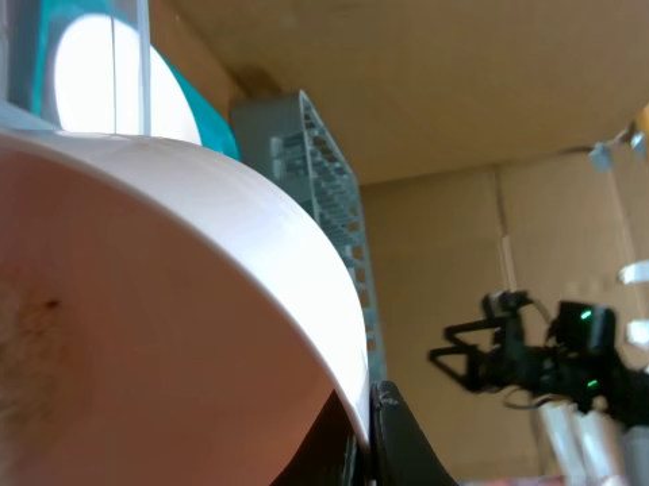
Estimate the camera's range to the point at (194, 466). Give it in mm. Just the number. 138
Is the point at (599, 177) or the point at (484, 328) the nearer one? point at (484, 328)
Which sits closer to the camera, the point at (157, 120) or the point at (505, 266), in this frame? point at (157, 120)
